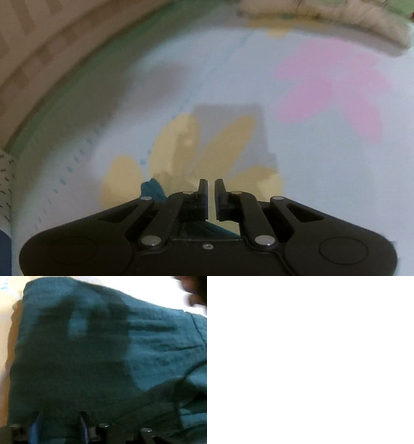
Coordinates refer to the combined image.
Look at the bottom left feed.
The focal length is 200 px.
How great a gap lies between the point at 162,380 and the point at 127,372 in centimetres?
3.4

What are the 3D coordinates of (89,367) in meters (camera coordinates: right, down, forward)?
(-0.012, 0.006, 0.161)

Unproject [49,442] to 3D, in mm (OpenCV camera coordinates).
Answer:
(-36, 57, 122)

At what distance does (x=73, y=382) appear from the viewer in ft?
0.49

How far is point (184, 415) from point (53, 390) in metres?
0.12

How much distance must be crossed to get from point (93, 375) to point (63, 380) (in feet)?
0.08

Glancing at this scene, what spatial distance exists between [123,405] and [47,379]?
0.06 meters

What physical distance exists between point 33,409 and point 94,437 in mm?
59

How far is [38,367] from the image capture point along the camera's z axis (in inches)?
5.89

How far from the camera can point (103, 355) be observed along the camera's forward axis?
17.1cm

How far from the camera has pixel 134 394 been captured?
0.520 ft

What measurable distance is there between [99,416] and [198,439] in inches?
3.95

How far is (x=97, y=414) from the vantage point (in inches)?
5.58

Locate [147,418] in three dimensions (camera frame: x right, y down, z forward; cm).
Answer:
(3.7, 4.5, 15.0)

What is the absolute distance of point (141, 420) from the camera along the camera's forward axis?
14.8 cm

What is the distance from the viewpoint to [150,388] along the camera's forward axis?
0.543 feet

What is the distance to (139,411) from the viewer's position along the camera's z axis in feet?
0.50

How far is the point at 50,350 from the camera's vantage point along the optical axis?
0.16 metres
